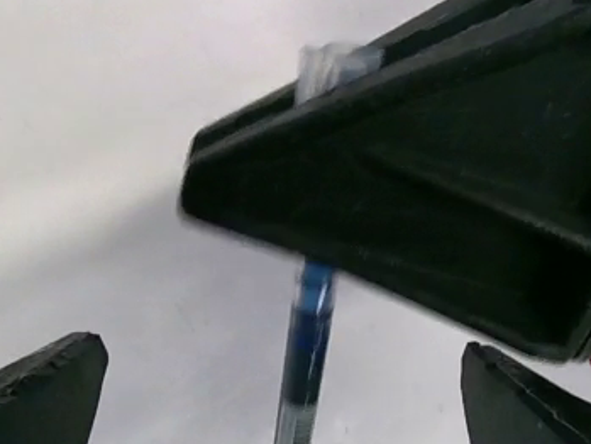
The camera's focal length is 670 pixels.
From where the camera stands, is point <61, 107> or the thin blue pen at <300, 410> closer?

The thin blue pen at <300, 410> is closest.

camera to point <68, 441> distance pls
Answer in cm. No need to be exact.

Roughly 13 cm from the viewpoint.

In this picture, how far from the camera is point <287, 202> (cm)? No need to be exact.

Approximately 13 cm.

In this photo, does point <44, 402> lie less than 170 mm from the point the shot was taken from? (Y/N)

Y.

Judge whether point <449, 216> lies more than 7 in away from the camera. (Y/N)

N.

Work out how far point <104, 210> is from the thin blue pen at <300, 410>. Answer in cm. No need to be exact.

About 15 cm, straight-line.

